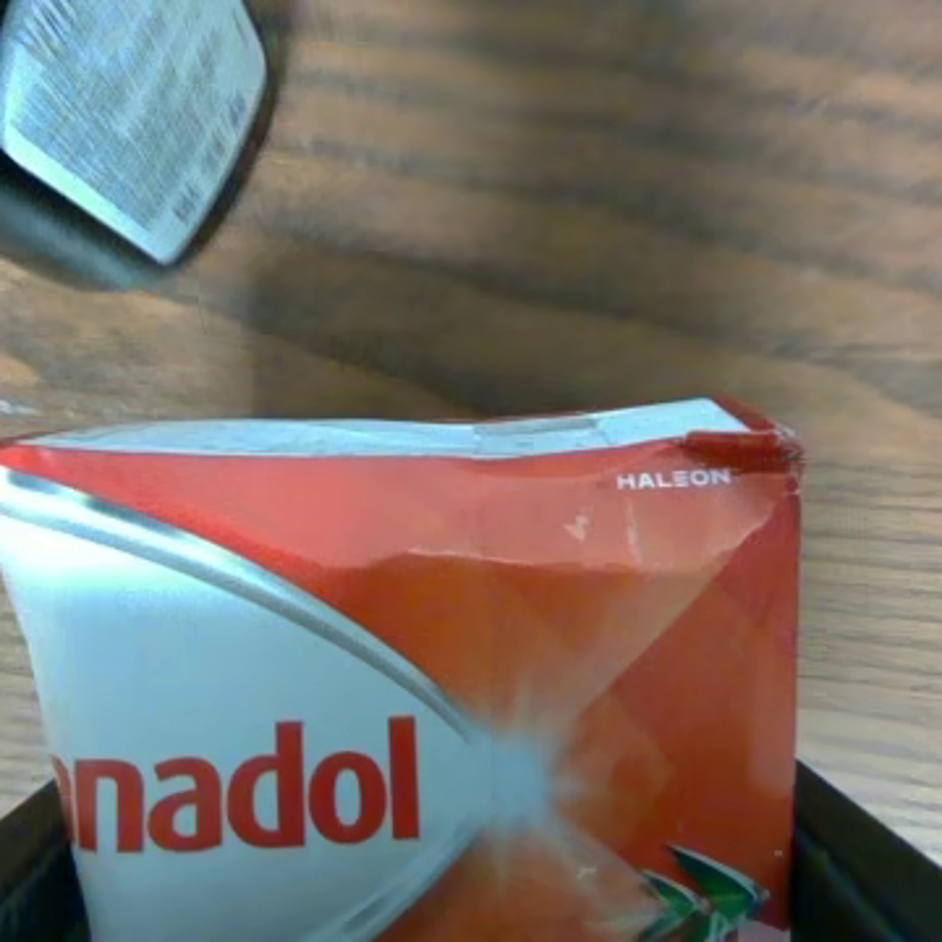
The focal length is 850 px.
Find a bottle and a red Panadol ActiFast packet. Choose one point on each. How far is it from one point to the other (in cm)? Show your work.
Bottle: at (51, 121), depth ≈ 8.6 cm
Red Panadol ActiFast packet: at (412, 639), depth ≈ 6.4 cm
Difference across the image ≈ 6.1 cm
Depth difference = 8.6 − 6.4 = 2.2 cm
Total distance = √(difference across the image² + depth difference²) = √(6.1² + 2.2²) = 6.5 cm
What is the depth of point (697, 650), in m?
0.066
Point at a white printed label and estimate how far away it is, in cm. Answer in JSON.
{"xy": [126, 87], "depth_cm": 9.4}
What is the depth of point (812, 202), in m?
0.134
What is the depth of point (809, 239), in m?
0.134
